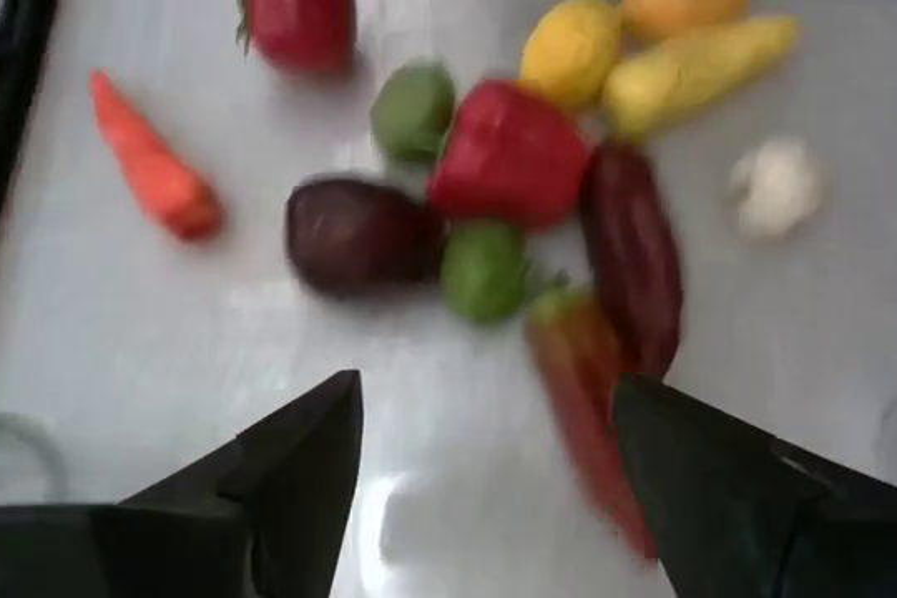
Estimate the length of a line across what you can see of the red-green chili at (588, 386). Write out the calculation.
True span ≈ 11.9 cm
Opposite edges: (557, 294), (645, 557)
Span in pixels = √((645 − 557)² + (557 − 294)²) = 277 px
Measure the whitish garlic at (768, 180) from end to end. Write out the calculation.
True span ≈ 4.3 cm
Opposite edges: (748, 153), (799, 223)
Span in pixels = √((799 − 748)² + (223 − 153)²) = 87 px
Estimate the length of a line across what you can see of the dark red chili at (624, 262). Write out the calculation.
True span ≈ 3.9 cm
Opposite edges: (593, 270), (677, 250)
Span in pixels = √((677 − 593)² + (270 − 250)²) = 86 px
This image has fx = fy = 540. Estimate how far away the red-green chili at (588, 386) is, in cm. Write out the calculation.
Depth = focal length × true span / span in pixels = 540 × 11.9 / 277 = 23.2 cm
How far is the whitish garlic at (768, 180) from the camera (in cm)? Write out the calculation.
Depth = focal length × true span / span in pixels = 540 × 4.3 / 87 = 26.7 cm
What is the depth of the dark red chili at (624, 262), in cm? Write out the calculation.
Depth = focal length × true span / span in pixels = 540 × 3.9 / 86 = 24.5 cm
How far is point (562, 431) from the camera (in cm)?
25.0
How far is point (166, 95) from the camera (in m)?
0.343
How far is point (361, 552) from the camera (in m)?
0.248
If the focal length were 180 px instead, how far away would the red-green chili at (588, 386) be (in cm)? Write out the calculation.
Depth = focal length × true span / span in pixels = 180 × 11.9 / 277 = 7.7 cm
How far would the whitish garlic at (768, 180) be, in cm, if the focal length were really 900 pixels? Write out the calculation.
Depth = focal length × true span / span in pixels = 900 × 4.3 / 87 = 44.5 cm
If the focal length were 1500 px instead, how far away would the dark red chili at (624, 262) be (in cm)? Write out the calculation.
Depth = focal length × true span / span in pixels = 1500 × 3.9 / 86 = 68.0 cm
